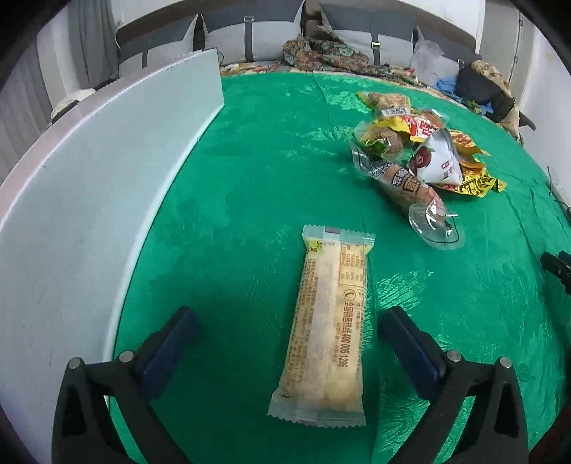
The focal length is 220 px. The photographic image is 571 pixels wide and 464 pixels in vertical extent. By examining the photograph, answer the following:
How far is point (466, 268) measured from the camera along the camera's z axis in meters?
0.126

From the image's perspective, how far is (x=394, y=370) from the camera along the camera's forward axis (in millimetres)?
94

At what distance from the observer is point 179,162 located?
186 mm

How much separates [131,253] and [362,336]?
6.20 inches

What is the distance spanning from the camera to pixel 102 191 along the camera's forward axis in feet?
0.300

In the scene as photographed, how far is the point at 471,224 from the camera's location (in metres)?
0.149

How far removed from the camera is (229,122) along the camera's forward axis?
0.242 m

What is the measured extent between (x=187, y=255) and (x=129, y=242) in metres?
0.046

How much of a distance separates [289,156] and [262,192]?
0.179 feet

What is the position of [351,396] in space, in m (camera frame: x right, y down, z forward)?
(0.029, 0.070, 0.082)

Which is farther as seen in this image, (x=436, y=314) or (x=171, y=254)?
(x=171, y=254)

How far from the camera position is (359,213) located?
154mm

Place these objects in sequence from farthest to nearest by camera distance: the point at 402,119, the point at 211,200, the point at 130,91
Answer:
the point at 402,119 → the point at 211,200 → the point at 130,91

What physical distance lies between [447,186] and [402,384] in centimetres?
16.9

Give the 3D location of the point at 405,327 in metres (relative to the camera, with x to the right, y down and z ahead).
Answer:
(0.053, 0.037, 0.084)

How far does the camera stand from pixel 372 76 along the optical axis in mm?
700

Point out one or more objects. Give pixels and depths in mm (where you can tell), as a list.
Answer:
- white triangular pouch (437, 161): 146 mm
- clear wrapper (330, 332)
- green cloth (250, 178): 176 mm
- white panel (89, 200)
